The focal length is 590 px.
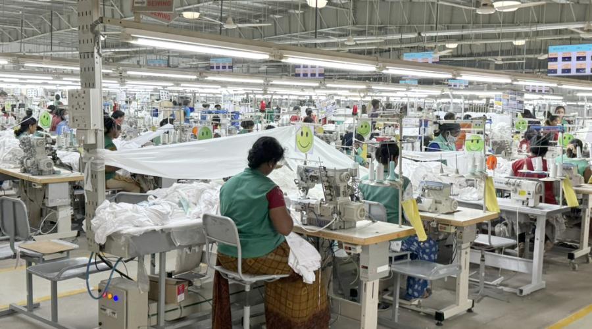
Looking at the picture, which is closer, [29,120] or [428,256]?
[428,256]

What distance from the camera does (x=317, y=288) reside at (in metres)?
3.97

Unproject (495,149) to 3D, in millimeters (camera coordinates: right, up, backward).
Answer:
(3212, 238, -9562)

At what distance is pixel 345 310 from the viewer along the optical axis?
171 inches

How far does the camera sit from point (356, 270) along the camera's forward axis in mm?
5312

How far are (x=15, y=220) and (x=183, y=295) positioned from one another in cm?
157

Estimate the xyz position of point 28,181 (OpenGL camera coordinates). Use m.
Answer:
(-3.22, -0.21, -7.16)

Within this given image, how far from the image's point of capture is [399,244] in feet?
15.7

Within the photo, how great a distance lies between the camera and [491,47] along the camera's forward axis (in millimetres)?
21672

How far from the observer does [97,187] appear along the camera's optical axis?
13.0 feet

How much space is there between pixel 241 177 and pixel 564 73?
10873 mm

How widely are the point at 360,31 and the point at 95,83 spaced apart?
51.1 feet

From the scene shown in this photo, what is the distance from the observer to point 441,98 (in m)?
18.8

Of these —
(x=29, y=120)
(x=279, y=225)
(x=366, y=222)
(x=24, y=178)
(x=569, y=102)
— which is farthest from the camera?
(x=569, y=102)

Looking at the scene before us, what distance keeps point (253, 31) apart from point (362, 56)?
12399mm

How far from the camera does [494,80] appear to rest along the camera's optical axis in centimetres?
908

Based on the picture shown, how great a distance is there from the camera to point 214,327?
399 cm

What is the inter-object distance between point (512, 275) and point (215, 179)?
3.28m

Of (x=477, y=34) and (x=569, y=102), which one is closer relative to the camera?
(x=477, y=34)

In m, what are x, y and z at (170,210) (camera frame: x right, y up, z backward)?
(-0.88, -0.32, -4.14)

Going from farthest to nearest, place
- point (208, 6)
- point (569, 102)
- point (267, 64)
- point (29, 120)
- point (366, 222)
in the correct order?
point (267, 64)
point (569, 102)
point (208, 6)
point (29, 120)
point (366, 222)

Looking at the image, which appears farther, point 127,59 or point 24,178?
point 127,59

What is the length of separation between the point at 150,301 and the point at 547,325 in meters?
3.10
